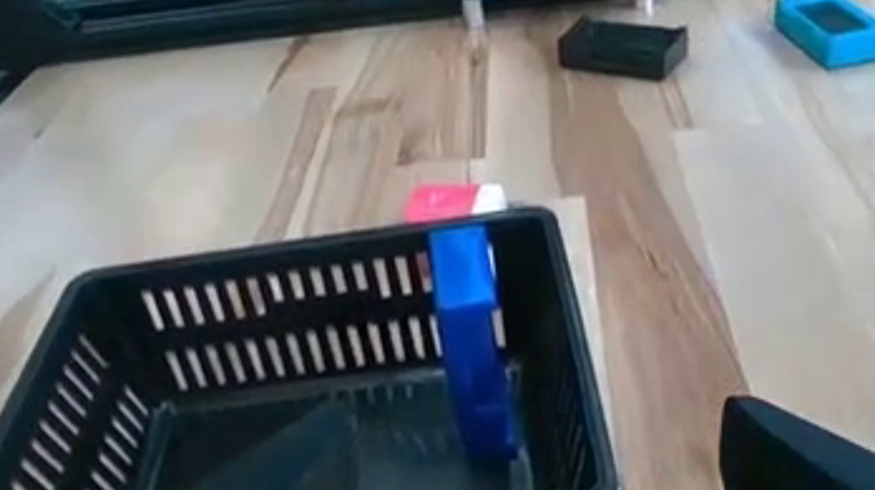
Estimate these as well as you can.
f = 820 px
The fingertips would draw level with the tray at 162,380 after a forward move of 5.9 inches.
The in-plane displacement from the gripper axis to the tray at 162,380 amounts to 4.6 inches to the left and 2.7 inches down.
